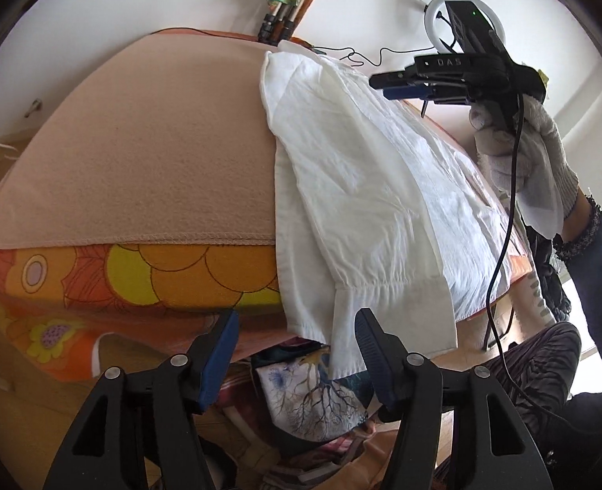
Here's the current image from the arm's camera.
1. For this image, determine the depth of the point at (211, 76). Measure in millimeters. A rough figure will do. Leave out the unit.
220
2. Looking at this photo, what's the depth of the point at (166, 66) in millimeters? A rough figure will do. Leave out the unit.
205
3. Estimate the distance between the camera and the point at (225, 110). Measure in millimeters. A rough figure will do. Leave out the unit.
187
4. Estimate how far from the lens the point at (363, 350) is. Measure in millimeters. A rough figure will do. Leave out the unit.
97
